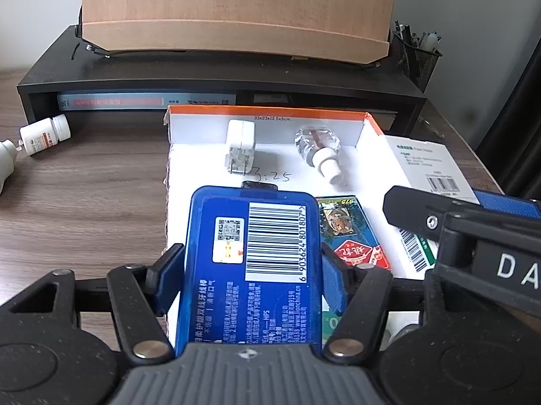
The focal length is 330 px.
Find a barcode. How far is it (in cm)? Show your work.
Location: (277, 227)
Endpoints: (247, 242), (306, 243)
Size in pixels = sqrt((306 - 247)**2 + (243 - 242)**2) = 59 px
Physical size ~ 2.4 cm
Depth = focal length * physical size / size in pixels = 330 * 2.4 / 59 = 13.4 cm
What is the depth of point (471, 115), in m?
0.691
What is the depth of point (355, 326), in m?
0.069
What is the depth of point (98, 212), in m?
0.283
